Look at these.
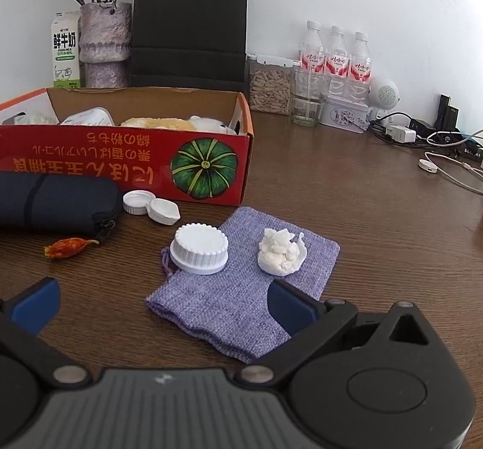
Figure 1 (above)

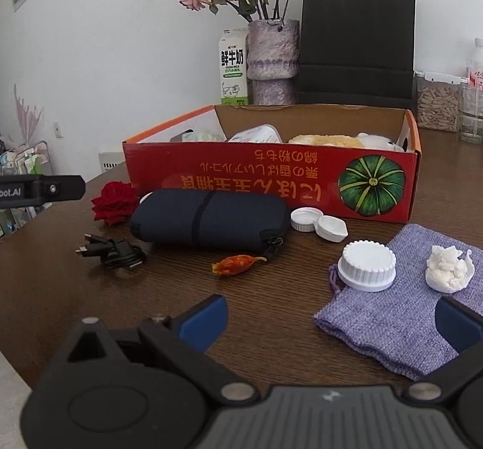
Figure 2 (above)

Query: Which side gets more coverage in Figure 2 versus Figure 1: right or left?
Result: Left.
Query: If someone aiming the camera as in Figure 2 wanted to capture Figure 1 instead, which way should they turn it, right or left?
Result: Right.
